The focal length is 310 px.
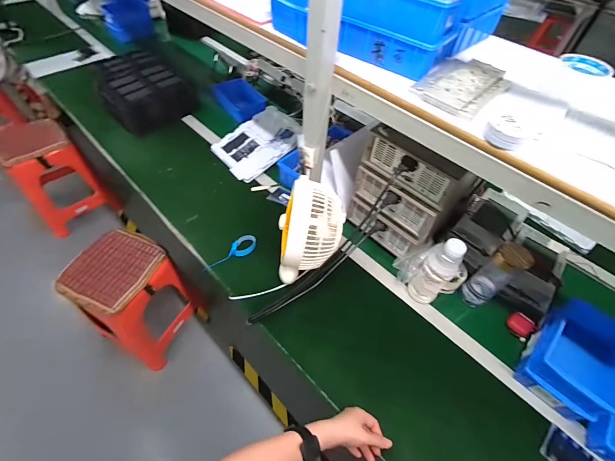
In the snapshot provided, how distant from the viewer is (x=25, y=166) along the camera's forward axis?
1.446 meters

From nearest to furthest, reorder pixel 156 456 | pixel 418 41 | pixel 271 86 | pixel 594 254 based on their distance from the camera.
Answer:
pixel 418 41 → pixel 594 254 → pixel 271 86 → pixel 156 456

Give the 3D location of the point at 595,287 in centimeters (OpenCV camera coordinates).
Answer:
(99.1, 19.6, 106.8)

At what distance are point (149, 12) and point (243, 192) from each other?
1.401 meters

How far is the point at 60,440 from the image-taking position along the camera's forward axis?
159.0 centimetres

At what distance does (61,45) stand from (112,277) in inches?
54.22

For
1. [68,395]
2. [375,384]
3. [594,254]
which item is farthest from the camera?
[68,395]

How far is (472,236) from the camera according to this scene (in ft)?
2.791

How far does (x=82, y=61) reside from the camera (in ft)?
4.701

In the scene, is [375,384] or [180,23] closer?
[375,384]

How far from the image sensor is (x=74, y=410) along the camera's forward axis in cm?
159.7

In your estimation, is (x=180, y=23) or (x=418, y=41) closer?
(x=418, y=41)

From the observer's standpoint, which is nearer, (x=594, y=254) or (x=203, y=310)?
(x=594, y=254)

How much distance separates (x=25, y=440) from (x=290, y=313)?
74.47 inches

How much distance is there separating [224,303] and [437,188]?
1154 mm

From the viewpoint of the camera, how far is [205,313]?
4.956ft

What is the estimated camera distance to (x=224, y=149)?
3.586ft

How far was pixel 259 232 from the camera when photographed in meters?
1.038

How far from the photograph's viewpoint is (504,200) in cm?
94.8

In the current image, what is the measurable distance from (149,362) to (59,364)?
65.9 centimetres

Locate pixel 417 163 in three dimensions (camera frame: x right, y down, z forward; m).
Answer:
(0.232, -0.142, 0.654)

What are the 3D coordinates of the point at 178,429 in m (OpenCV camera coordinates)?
(-0.762, 1.169, 1.827)

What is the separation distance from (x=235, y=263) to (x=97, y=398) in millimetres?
1297
